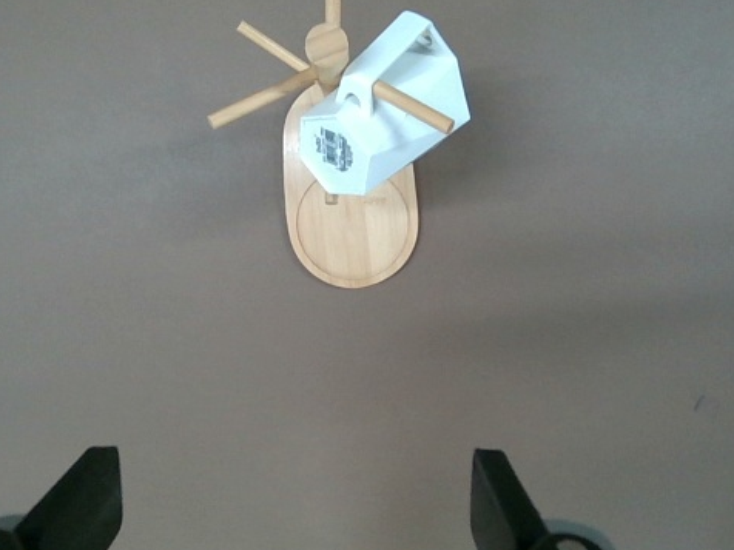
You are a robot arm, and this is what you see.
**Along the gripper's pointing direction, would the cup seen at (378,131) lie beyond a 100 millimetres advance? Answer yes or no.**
Yes.

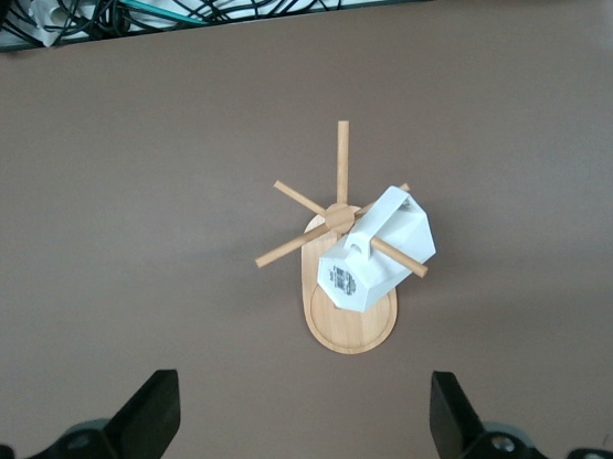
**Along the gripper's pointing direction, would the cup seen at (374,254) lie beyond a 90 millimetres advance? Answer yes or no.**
Yes.

